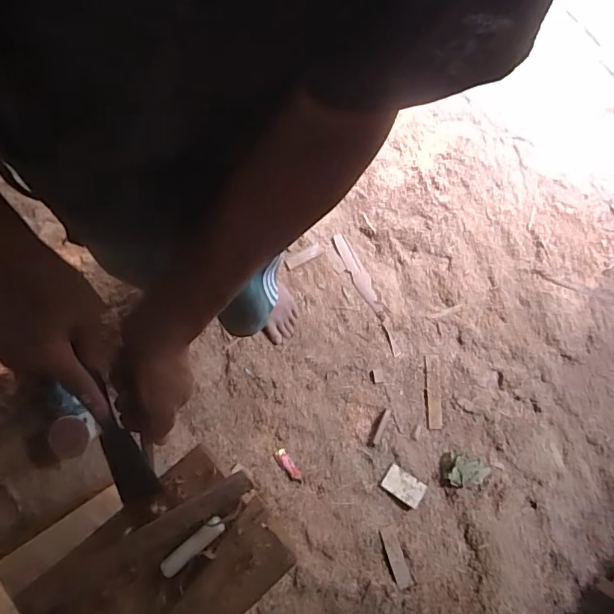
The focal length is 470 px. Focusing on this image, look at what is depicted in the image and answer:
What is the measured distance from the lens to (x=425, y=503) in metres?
1.089

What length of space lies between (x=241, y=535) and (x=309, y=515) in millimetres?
646

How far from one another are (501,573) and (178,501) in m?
0.806

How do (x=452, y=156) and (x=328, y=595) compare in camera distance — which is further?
(x=452, y=156)

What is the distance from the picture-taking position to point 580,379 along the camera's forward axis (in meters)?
1.169

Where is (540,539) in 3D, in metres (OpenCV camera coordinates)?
(0.529, 0.525, 1.065)

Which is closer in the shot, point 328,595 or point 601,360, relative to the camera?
point 328,595

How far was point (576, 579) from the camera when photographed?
1.023 m

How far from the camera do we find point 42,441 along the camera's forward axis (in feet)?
3.800

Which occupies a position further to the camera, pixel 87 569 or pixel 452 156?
pixel 452 156

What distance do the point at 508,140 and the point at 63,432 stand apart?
1.386 m

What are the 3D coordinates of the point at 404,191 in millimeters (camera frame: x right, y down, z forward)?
(277, -326, 1331)

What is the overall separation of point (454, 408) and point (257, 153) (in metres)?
0.993

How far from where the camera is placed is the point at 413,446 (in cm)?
112.6

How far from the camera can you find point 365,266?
128.7cm

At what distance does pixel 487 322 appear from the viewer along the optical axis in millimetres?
1254

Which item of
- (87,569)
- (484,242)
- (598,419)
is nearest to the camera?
(87,569)

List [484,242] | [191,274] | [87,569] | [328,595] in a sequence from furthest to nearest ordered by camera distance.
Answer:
[484,242] > [328,595] > [87,569] > [191,274]

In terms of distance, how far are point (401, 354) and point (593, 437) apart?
48.8 cm

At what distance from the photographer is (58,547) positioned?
66.3 centimetres

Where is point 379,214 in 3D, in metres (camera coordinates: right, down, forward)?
(0.203, -0.258, 1.315)

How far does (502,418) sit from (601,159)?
0.797 m

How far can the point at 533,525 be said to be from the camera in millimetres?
1075
